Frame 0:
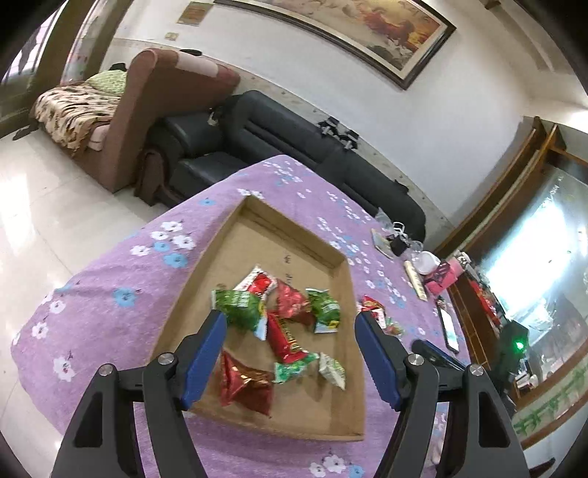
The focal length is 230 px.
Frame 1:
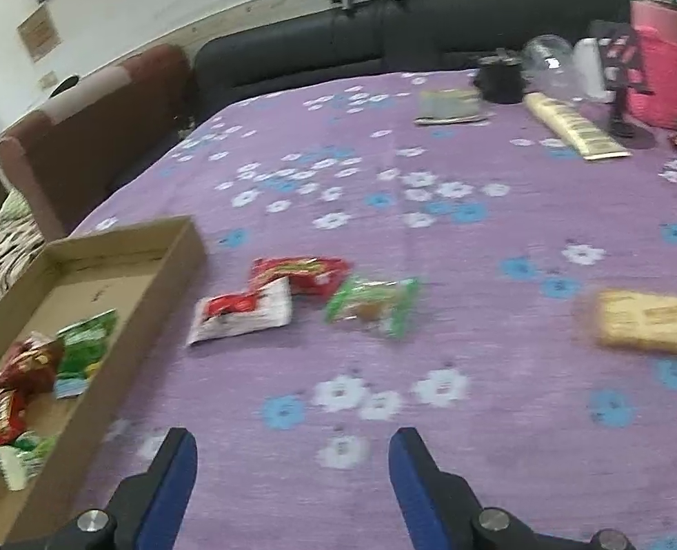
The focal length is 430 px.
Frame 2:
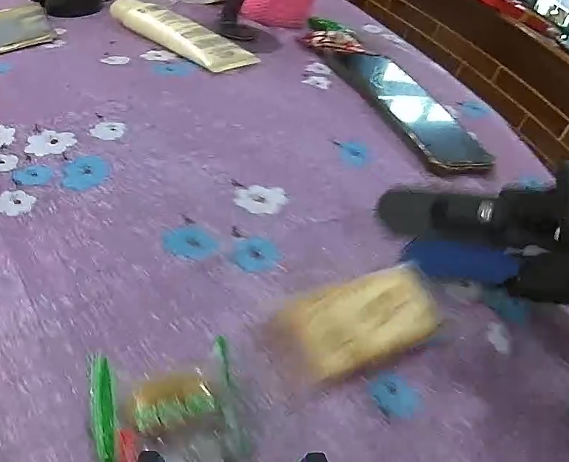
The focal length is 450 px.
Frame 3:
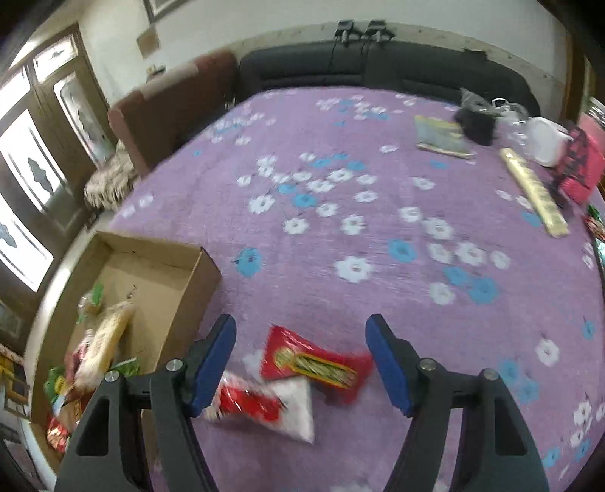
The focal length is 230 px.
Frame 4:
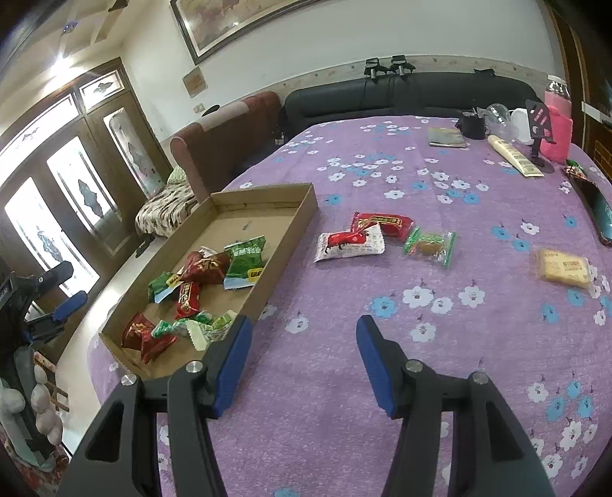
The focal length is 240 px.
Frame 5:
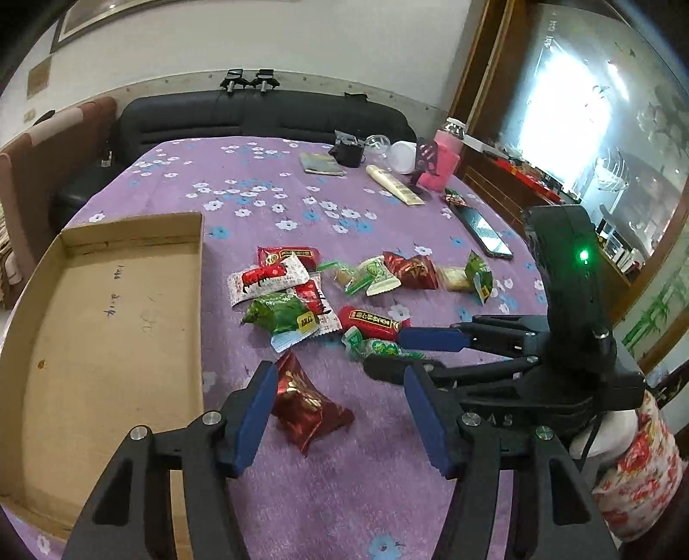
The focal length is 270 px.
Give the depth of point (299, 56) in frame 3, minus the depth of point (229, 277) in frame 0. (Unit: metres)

0.670 m.

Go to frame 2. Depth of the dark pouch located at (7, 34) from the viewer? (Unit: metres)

0.309 m.

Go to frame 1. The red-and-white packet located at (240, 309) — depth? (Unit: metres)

0.242 m.

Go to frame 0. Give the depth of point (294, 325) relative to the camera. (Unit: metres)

0.256 m.

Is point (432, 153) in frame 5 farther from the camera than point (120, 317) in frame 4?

Yes.

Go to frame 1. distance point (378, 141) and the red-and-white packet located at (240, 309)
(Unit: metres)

0.272 m.

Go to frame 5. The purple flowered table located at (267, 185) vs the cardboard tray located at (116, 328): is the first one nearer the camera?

No.

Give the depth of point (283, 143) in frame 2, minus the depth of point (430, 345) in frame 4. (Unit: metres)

0.124 m.

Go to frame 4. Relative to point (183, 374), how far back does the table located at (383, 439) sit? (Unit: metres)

0.044 m.

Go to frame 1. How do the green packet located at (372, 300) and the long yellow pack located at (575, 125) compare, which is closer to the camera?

The green packet.

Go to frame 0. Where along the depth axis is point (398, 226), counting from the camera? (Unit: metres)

1.569 m.

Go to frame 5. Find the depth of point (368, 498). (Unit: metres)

0.131 m.

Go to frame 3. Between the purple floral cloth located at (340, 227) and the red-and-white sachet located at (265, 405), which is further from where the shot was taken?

The purple floral cloth.

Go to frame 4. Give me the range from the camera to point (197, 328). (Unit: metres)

0.181 m.

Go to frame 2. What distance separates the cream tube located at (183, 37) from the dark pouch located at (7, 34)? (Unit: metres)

0.155 m.

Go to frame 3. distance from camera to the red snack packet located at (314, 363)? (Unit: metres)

0.118 m.

